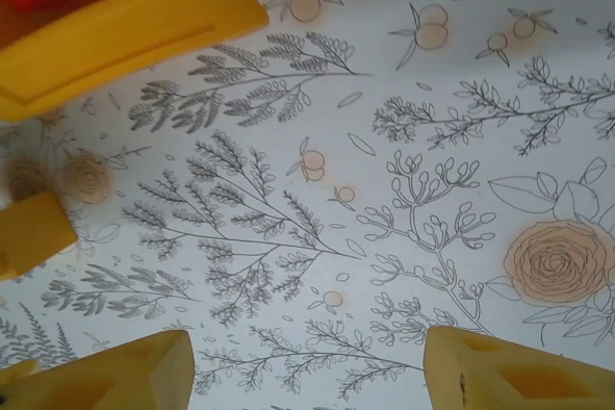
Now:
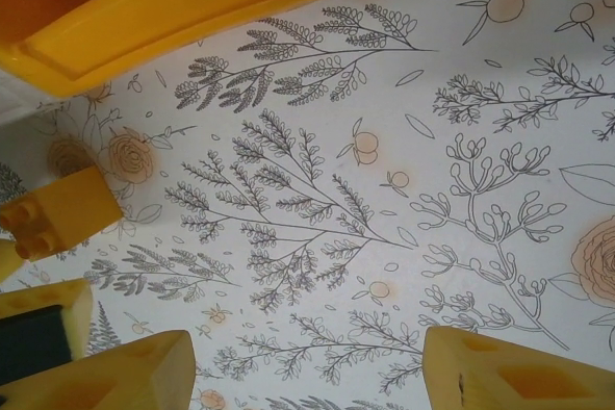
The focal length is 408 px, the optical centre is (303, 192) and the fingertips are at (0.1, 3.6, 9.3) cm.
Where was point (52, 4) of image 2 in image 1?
out of view
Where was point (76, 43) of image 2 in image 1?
[24, 71]
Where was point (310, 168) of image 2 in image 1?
[262, 185]
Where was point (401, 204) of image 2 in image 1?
[348, 217]
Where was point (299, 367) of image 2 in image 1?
[260, 378]
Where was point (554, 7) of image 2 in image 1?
[473, 37]
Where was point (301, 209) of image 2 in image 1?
[255, 225]
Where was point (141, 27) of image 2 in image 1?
[89, 56]
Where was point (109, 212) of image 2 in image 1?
[66, 233]
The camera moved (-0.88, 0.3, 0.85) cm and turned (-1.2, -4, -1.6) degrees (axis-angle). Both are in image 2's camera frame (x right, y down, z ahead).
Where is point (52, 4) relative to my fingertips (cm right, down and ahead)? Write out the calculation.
In image 1: out of view, so can't triangulate
Estimated depth ≈ 15.3 cm
Right of the camera ≈ -9.6 cm
Down from the camera ≈ -7.1 cm
From the fingertips = (right, down, depth) - fingertips = (-9.6, -7.1, 15.3) - (0.1, 3.6, 9.3) = (-9.7, -10.7, 6.0) cm
Between the fingers? no
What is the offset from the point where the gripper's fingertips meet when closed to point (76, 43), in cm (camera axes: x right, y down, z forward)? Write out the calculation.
In image 1: (24, 71)
Lens distortion: small
Without the rotation = (24, 71) rotated by (1.2, 4, 1.6) degrees = (66, 60)
Disparity in y = 60 - 43 = 17 px
Pixels from centre = 60 - 192 = -132 px
Depth = (focal length × move down - pixels from centre × move ahead) / disparity = (408 × 0.3 - (-132) × 0.85) / 17 = (122.4 - (-112.2)) / 17 = 234.6 / 17 = 13.8 cm
Right of the camera = (x - centre x) × depth / focal length = (76 - 303) × 13.8 / 408 = -7.7 cm
Down from the camera = (y - centre y) × depth / focal length = (43 - 192) × 13.8 / 408 = -5.0 cm
From the fingertips = (right, down, depth) - fingertips = (-7.7, -5.0, 13.8) - (0.1, 3.6, 9.3) = (-7.8, -8.6, 4.5) cm
Between the fingers? no
